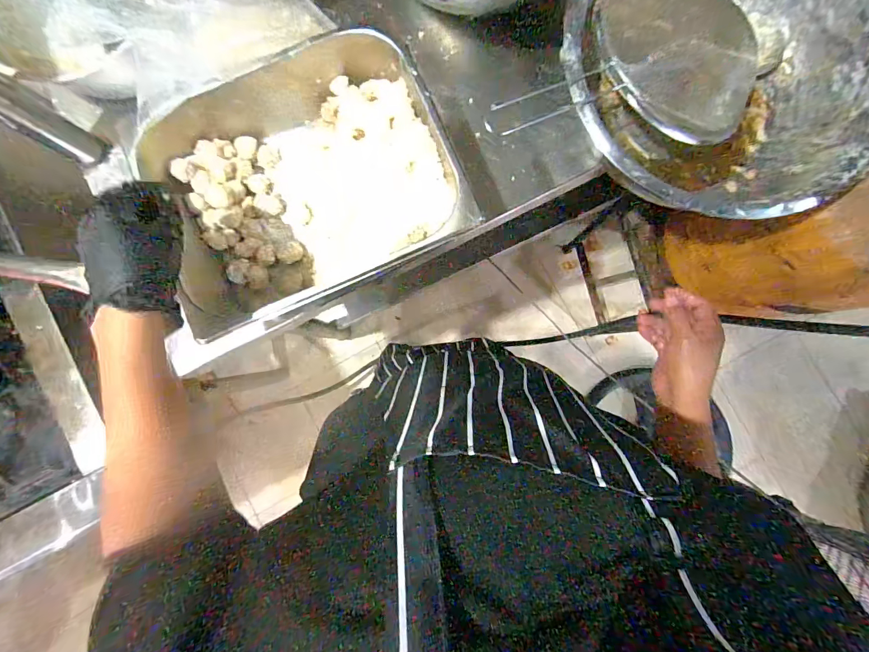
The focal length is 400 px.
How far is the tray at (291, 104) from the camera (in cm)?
46.3
